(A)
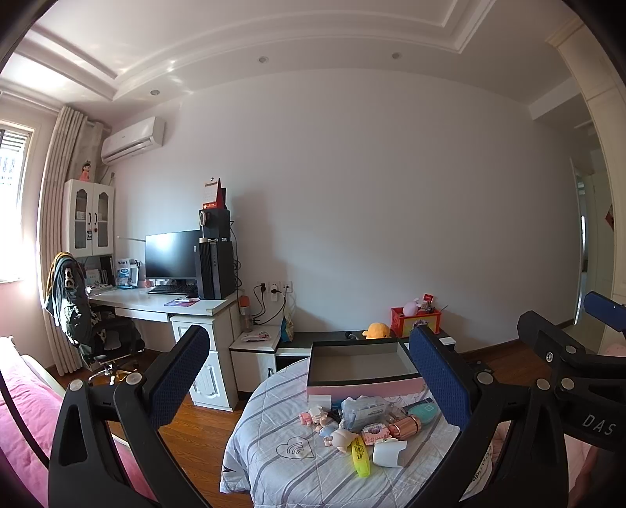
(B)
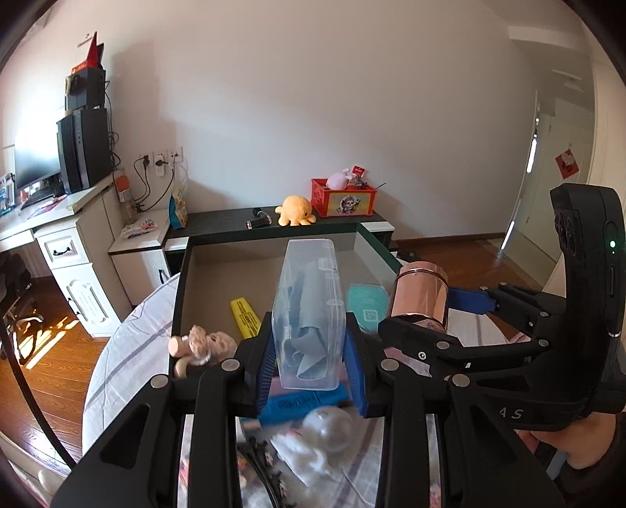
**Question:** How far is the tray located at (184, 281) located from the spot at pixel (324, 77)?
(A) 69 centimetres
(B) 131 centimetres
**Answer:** B

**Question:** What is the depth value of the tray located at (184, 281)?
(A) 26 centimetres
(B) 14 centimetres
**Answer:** A

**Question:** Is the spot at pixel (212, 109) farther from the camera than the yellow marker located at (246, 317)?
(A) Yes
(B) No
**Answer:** A

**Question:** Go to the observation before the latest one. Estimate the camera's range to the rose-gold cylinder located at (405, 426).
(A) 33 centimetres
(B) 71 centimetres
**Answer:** A

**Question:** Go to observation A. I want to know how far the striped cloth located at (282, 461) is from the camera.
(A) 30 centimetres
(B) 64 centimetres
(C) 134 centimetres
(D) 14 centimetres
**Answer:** A

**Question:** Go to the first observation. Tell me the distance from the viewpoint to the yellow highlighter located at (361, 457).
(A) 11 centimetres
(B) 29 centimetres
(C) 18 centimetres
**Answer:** B

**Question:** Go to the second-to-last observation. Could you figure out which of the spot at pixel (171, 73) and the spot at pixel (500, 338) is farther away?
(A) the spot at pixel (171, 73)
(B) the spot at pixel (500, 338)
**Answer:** B

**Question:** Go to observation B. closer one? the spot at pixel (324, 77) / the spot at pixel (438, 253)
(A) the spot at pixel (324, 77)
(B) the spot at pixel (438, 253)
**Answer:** A

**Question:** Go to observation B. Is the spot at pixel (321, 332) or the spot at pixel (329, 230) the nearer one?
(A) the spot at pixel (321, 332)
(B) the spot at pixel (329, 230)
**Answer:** A

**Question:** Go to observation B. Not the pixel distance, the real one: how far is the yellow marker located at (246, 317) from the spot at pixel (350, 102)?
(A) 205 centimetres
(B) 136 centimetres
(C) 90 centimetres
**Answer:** B

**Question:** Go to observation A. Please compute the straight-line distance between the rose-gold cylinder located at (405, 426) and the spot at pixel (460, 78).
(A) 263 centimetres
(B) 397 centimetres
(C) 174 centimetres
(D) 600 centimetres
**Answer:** A

